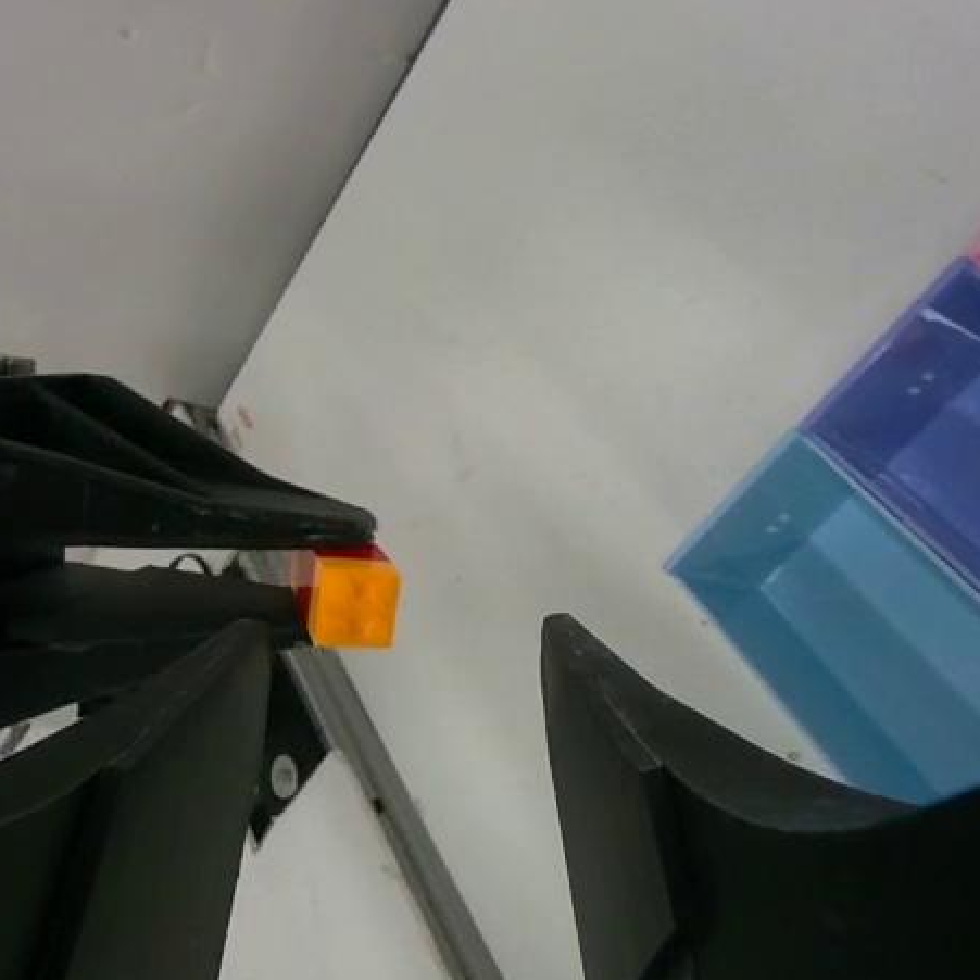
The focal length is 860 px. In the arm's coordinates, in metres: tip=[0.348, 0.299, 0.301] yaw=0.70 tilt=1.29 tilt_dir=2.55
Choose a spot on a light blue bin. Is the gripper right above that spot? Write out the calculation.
Light blue bin: at (924, 696)
Where the gripper would land: (905, 714)
Offset right in the picture ≈ 0.008 m
Offset up in the picture ≈ 0.006 m
Picture right, in the arm's axes = (cos(yaw), sin(yaw)) = (cos(0.70), sin(0.70)) = (0.765, 0.644)
Picture up, in the arm's axes = (-sin(yaw), cos(yaw)) = (-0.644, 0.765)
Move = offset right · picture right + offset up · picture up = 0.008 · (0.765, 0.644) + 0.006 · (-0.644, 0.765) = (0.002, 0.010) m
Target = tip + move = (0.348, 0.299) + (0.002, 0.010) = (0.350, 0.309) m
Length of the move = √(0.002² + 0.010²) = 0.010 m
Lined up (within 0.02 m)? 0.010 < 0.02, so yes
